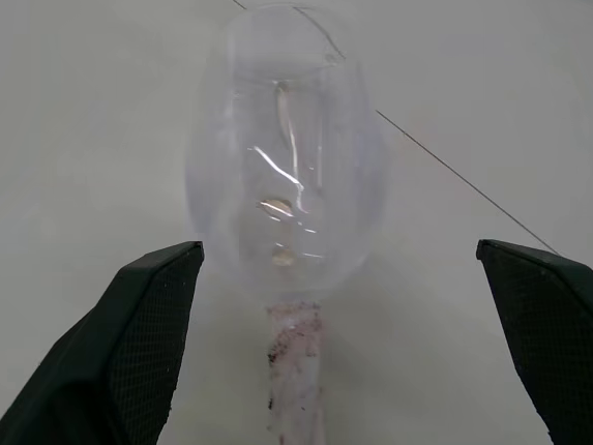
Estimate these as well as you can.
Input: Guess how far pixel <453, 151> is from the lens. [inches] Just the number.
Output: 9.3
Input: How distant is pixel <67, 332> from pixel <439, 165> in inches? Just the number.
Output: 8.2
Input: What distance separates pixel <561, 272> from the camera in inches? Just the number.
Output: 2.8
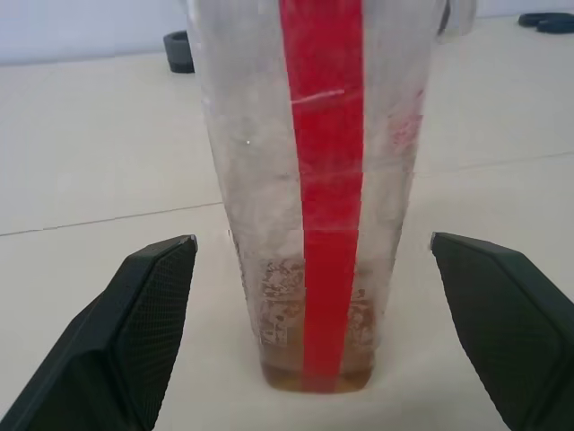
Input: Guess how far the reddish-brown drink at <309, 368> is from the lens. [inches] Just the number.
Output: 4.6
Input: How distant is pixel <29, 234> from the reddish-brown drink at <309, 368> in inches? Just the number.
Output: 7.5
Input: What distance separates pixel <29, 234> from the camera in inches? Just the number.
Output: 8.2
